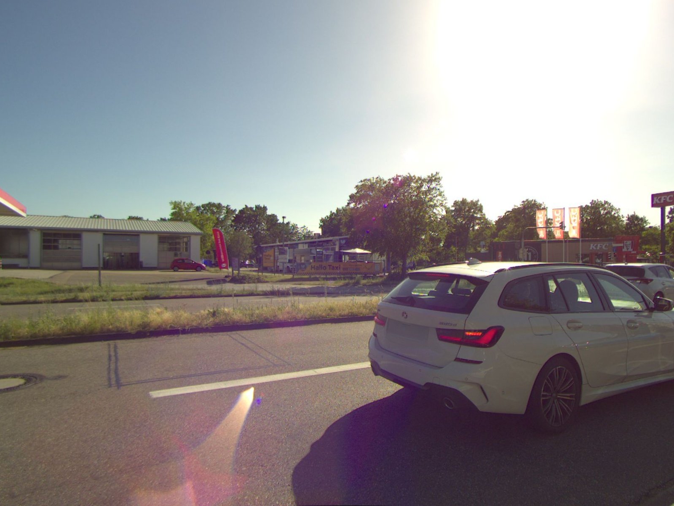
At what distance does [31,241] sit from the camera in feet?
154

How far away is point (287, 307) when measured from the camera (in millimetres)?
9660

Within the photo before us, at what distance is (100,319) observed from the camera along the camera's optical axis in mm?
7840

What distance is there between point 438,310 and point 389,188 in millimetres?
29752

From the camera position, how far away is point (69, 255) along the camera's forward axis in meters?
48.9

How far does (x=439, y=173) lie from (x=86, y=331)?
29.7m

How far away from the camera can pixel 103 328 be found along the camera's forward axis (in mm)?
7699

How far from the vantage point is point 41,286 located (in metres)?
21.0

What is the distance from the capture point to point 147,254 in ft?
173

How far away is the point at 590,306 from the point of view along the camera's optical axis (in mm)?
4167

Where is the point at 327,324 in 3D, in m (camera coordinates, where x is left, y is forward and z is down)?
(0.21, 8.90, 1.48)

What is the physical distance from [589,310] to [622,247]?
76012 mm

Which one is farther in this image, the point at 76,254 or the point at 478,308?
the point at 76,254

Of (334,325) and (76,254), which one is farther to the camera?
(76,254)

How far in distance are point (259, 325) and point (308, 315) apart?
1.26 m

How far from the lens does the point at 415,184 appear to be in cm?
3214

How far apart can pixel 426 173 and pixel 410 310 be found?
30416 mm

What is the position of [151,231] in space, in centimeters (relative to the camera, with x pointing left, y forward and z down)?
(2333, 5282, -261)

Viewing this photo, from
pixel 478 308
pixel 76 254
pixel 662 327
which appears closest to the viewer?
pixel 478 308

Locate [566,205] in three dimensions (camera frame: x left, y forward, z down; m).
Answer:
(-31.14, 55.48, -6.12)

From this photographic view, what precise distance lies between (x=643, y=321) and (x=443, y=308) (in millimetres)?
2493

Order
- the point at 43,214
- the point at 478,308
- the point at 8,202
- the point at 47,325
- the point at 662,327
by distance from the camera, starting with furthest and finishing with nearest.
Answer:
the point at 43,214 → the point at 8,202 → the point at 47,325 → the point at 662,327 → the point at 478,308

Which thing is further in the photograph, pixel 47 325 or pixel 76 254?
pixel 76 254
